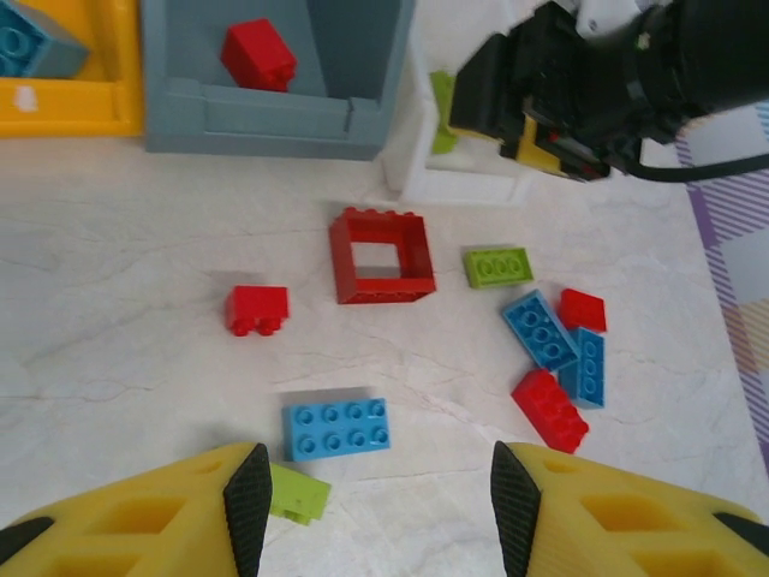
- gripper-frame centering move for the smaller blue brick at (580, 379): 17 cm to the right and 17 cm down
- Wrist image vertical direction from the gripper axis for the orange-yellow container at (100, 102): up
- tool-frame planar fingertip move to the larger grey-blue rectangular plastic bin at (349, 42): 2 cm to the left and 8 cm up
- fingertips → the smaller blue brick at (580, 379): 35 cm
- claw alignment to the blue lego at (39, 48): 19 cm to the left and 8 cm up
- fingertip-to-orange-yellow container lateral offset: 15 cm to the left
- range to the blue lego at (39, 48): 26 cm
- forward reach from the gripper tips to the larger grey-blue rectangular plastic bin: 31 cm
